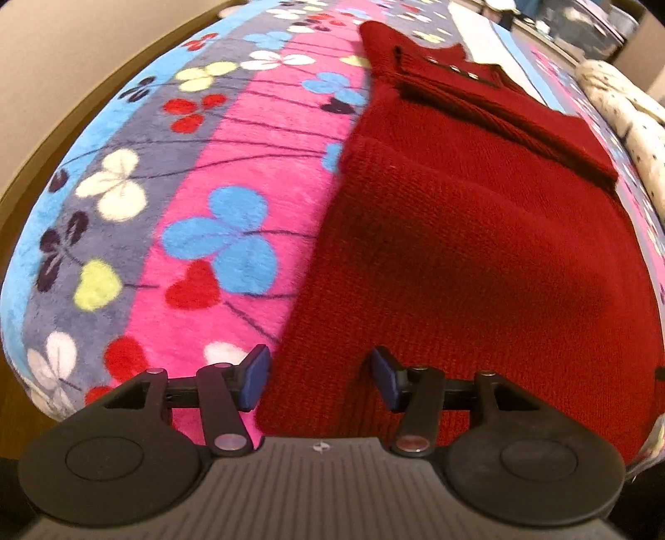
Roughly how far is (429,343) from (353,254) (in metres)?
0.065

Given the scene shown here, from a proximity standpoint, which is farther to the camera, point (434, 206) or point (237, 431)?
point (434, 206)

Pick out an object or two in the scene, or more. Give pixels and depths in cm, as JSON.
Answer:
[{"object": "fleece blanket", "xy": [199, 175], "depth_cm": 19.7}, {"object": "red knit sweater", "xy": [477, 249], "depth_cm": 15.4}, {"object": "button placket", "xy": [452, 69], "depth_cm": 31.4}]

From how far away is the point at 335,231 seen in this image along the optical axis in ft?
0.506

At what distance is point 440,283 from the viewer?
0.160 meters

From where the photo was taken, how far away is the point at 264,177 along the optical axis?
0.677 feet

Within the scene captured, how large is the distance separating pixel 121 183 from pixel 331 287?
0.169 meters

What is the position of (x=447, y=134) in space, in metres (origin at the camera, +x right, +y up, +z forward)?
(0.120, 0.139, 0.261)

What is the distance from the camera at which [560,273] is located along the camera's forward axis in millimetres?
167

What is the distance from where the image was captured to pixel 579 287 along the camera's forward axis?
0.566ft

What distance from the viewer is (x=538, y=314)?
170 mm

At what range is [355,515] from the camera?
0.040m

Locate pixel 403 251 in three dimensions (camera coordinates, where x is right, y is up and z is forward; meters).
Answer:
(0.040, 0.013, 0.154)

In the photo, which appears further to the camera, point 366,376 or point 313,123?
point 313,123

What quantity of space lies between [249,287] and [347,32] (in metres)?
0.462

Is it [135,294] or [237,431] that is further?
[135,294]

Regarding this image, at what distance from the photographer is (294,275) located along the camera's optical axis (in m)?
0.180

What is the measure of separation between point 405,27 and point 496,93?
32.3 cm
